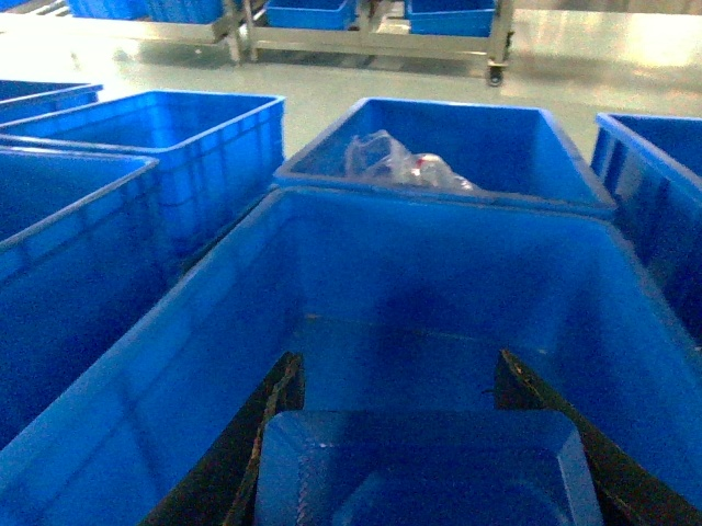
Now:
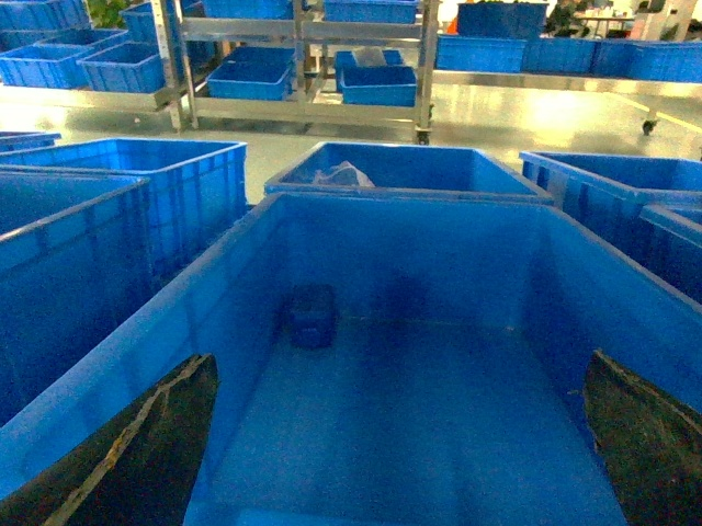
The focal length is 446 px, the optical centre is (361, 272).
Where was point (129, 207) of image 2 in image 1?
[134, 197]
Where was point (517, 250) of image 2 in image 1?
[557, 270]
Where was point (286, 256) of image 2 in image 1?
[294, 257]
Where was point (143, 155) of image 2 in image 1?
[181, 110]
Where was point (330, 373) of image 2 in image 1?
[327, 395]
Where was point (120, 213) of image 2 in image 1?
[120, 206]
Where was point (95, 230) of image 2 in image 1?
[91, 229]
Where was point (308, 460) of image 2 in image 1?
hidden
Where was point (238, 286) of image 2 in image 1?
[213, 321]
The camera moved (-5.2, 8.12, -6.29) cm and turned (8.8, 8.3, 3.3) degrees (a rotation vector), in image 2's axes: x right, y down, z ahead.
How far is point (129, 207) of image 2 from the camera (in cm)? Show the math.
Same point in image 1: (134, 197)
Lens distortion: small
With the camera's turn undone = (134, 197) rotated by (-8.8, -8.3, -3.3) degrees = (47, 279)
Disparity in x = 47 - 129 = -82 px
Pixels from centre = 47 - 361 = -314 px
Depth = (focal length * move right - pixels from centre * move ahead) / disparity = (446 * (-5.2) - (-314) * (-6.29)) / (-82) = (-2319.2 - 1975.06) / (-82) = -4294.26 / (-82) = 52.4 cm
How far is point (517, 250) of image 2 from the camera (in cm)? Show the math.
Same point in image 1: (557, 270)
Lens distortion: small
With the camera's turn undone = (557, 270) rotated by (-8.8, -8.3, -3.3) degrees = (487, 328)
Disparity in y = 328 - 250 = 78 px
Pixels from centre = 328 - 272 = 56 px
Depth = (focal length * move down - pixels from centre * move ahead) / disparity = (446 * 8.12 - 56 * (-6.29)) / 78 = (3621.52 - (-352.24)) / 78 = 3973.76 / 78 = 50.9 cm
